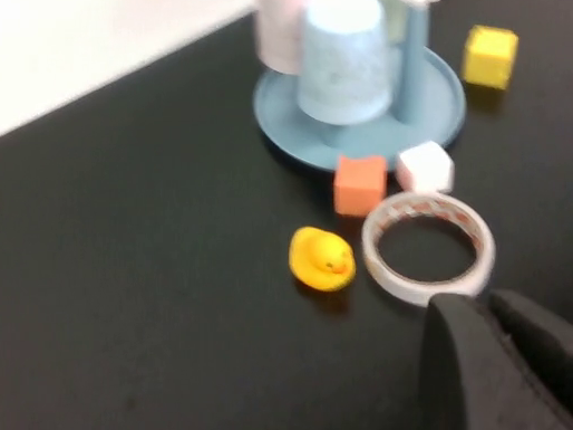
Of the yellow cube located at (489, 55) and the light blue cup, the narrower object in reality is the yellow cube.
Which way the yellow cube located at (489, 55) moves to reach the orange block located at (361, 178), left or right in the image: left.
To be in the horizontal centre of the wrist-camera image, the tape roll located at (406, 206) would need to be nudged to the left.
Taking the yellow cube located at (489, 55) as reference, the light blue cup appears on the left side in the photo.
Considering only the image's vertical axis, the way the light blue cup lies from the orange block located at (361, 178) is up.
